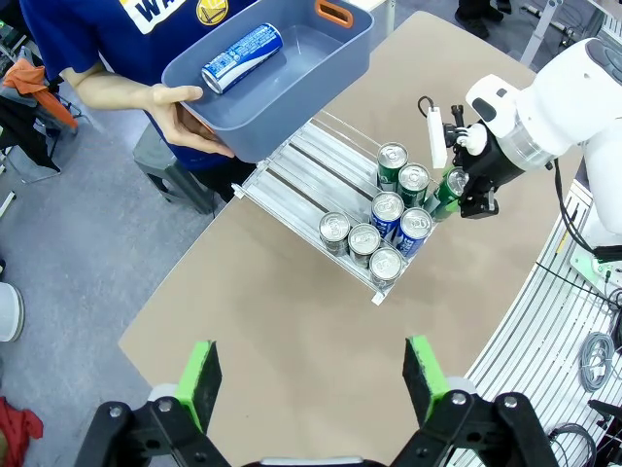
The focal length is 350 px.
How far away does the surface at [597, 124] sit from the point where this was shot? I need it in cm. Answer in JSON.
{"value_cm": 24.8}
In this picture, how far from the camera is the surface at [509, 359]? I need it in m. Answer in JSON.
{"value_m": 0.694}
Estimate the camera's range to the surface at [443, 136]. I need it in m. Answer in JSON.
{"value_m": 0.385}
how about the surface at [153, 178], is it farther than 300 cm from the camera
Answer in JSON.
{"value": false}
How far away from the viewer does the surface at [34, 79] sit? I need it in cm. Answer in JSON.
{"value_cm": 138.1}
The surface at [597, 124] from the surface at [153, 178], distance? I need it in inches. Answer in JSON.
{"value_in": 65.1}
